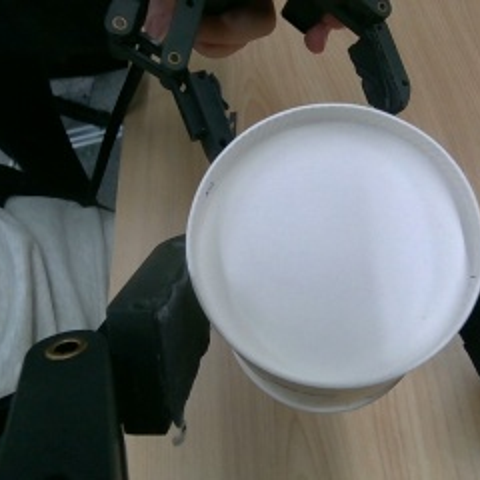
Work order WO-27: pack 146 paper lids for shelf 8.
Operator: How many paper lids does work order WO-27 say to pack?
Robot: Work order WO-27 says to pack 146 paper lids.
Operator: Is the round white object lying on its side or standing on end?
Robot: Standing on end
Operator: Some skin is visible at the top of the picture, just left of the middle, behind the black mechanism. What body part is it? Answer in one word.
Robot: Hand
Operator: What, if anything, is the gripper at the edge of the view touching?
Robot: It is touching the side of a round white paper cup.
Operator: Give me the width of the inverted paper cup at 335,247, please. Roughly is fine. Write numbers in words.
Robot: fifty-six millimetres
